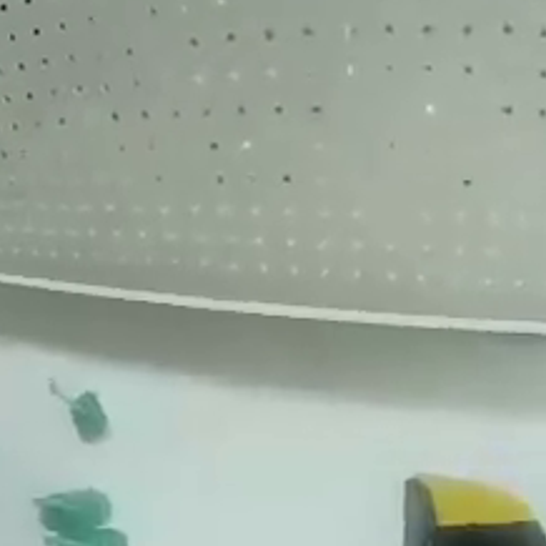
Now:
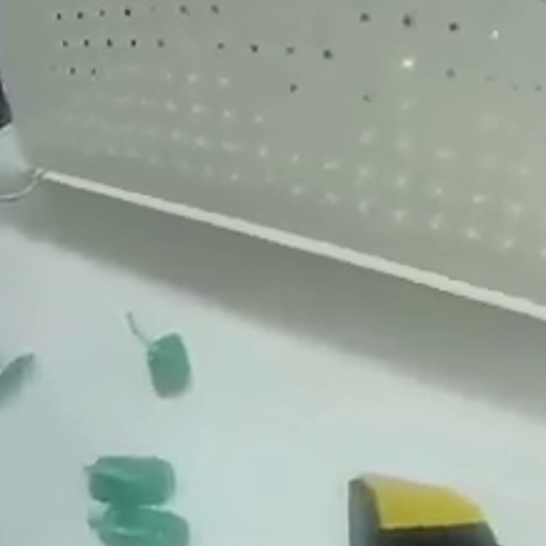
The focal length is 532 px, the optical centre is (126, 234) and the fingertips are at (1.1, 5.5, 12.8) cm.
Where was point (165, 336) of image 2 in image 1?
[82, 394]
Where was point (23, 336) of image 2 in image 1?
out of view
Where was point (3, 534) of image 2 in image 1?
out of view
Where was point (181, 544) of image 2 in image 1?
out of view
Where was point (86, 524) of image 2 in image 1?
[41, 545]
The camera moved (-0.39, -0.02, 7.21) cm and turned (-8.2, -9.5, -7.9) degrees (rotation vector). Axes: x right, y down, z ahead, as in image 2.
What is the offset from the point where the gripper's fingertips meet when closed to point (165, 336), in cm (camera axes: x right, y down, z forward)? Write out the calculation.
In image 1: (82, 394)
Lens distortion: too large to triangulate
Depth by eye ≈ 34.3 cm
Right of the camera ≈ 2.6 cm
Down from the camera ≈ 6.7 cm
From the fingertips = (right, down, depth) − fingertips = (2.6, 6.7, 34.3) − (1.1, 5.5, 12.8) = (1.5, 1.2, 21.5) cm
Between the fingers? no
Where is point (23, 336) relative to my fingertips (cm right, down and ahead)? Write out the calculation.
In image 1: out of view, so can't triangulate
Depth by eye ≈ 36.9 cm
Right of the camera ≈ -7.3 cm
Down from the camera ≈ 7.3 cm
From the fingertips = (right, down, depth) − fingertips = (-7.3, 7.3, 36.9) − (1.1, 5.5, 12.8) = (-8.4, 1.8, 24.1) cm
Between the fingers? no
